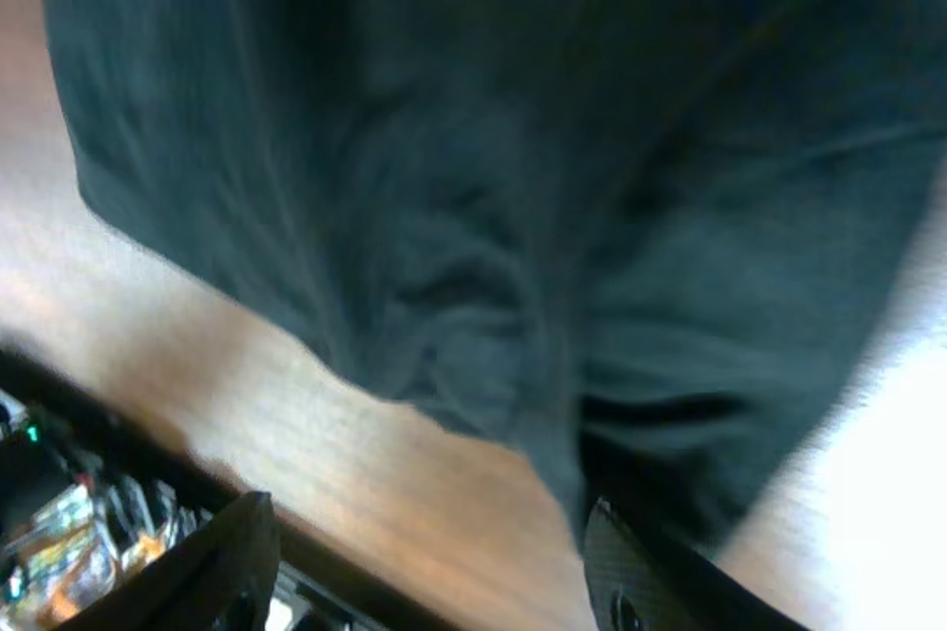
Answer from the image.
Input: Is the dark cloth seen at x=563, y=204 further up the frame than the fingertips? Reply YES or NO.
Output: YES
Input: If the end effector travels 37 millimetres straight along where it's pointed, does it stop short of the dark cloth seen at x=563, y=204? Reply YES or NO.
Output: YES
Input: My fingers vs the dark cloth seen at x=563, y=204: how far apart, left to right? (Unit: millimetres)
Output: Right by 36 millimetres
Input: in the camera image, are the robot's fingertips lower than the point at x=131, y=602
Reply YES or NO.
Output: NO
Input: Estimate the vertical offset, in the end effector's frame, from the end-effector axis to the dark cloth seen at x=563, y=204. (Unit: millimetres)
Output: Up by 33 millimetres
